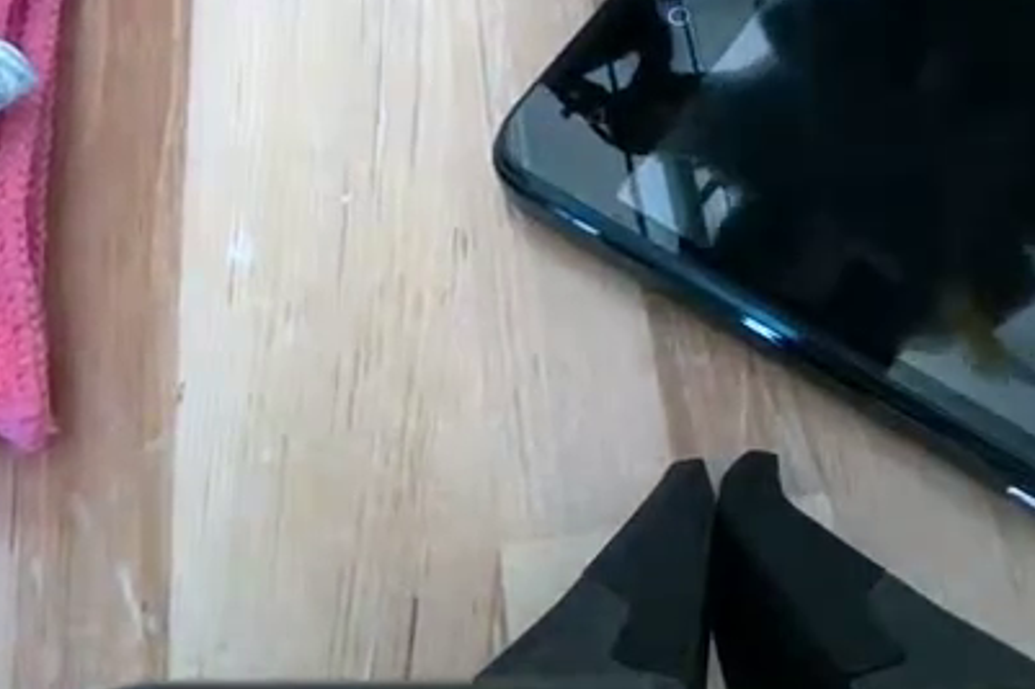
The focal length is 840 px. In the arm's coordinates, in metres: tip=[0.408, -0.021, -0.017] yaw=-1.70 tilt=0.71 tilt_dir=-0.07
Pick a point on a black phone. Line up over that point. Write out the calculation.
Black phone: at (974, 259)
Spot straight below the gripper: (710, 510)
Error right in the image ≈ 0.040 m
Error up in the image ≈ 0.036 m
Image right, in the arm's axes = (cos(yaw), sin(yaw)) = (cos(-1.70), sin(-1.70)) = (-0.129, -0.992)
Image up, in the arm's axes = (-sin(yaw), cos(yaw)) = (0.992, -0.129)
Move = error right × image right + error up × image up = 0.040 × (-0.129, -0.992) + 0.036 × (0.992, -0.129) = (0.031, -0.044) m
New position = tip + move = (0.408, -0.021) + (0.031, -0.044) = (0.439, -0.065) m
Length of the move = √(0.031² + (-0.044)²) = 0.054 m
Lined up before the move (within 0.02 m)? 0.054 ≥ 0.02, so no
